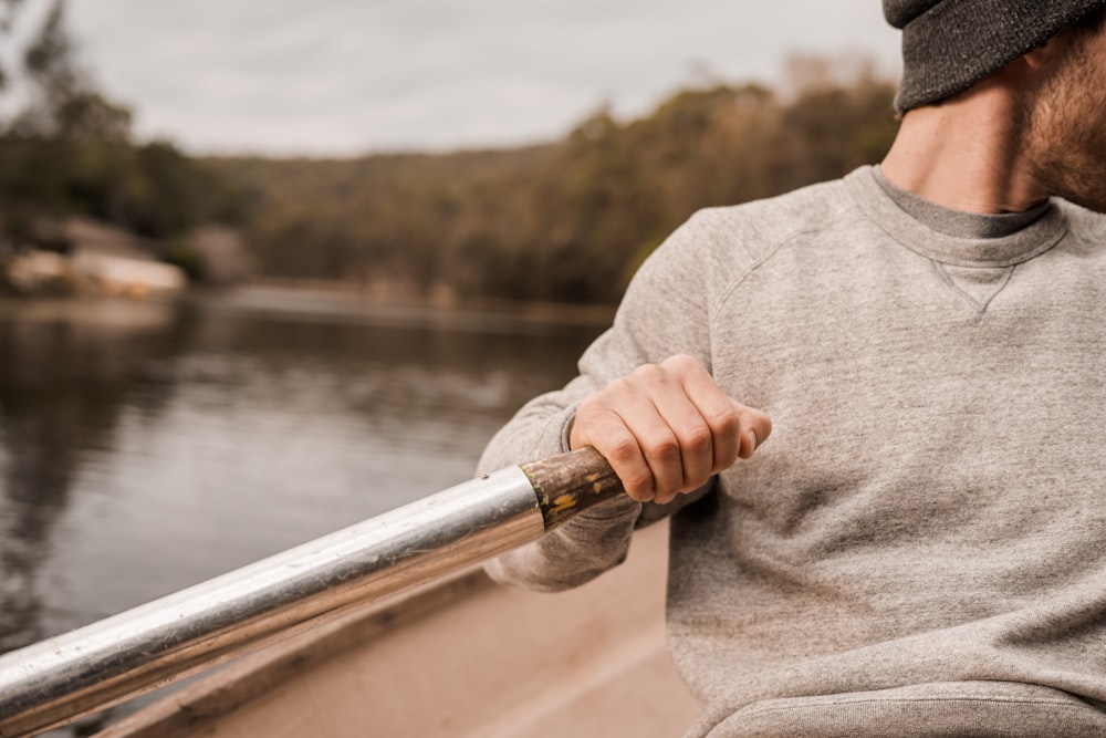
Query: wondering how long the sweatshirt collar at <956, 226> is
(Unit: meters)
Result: 0.173 m
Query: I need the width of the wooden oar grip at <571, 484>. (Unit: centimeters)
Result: 4.1 cm
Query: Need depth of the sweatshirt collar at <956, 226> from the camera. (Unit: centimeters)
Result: 117.8 cm
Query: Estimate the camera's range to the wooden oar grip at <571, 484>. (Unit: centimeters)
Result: 98.7 cm
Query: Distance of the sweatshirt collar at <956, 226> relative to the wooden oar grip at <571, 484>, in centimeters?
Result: 42.0 cm
